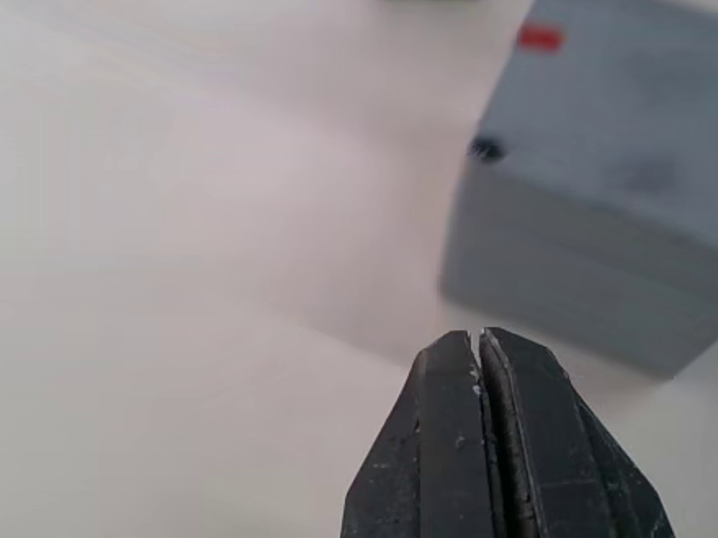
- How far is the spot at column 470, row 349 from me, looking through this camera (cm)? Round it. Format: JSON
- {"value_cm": 9}
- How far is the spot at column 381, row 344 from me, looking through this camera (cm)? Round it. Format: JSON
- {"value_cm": 15}
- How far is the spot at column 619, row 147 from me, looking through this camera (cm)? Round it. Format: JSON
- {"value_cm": 13}
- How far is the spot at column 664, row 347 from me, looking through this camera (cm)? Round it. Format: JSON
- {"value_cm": 14}
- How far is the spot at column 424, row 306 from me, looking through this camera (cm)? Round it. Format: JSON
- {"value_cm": 16}
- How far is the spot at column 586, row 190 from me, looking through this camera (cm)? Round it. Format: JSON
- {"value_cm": 12}
